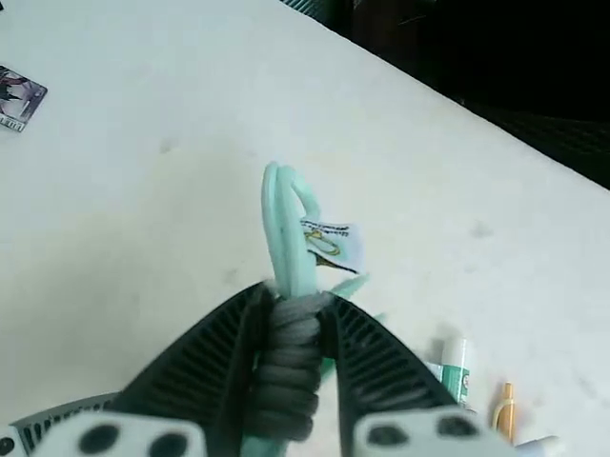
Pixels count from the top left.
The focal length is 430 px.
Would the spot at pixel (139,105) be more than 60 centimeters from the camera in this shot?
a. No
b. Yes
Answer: a.
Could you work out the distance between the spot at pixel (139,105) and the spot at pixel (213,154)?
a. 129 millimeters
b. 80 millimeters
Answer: b.
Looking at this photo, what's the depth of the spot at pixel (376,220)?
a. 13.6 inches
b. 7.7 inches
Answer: a.
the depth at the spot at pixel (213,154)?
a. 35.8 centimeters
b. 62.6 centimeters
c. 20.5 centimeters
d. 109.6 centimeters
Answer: a.
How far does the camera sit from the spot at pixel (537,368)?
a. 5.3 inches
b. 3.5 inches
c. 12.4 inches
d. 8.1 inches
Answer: c.
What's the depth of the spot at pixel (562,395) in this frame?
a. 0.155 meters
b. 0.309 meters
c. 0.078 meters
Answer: b.
